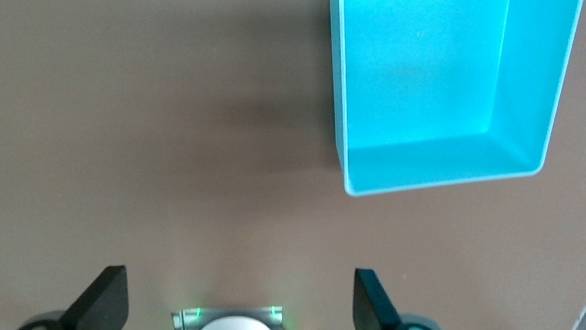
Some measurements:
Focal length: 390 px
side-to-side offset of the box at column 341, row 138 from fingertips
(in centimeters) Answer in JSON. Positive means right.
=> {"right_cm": 9.8}
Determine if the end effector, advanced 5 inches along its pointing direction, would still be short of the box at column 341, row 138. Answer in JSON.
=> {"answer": true}
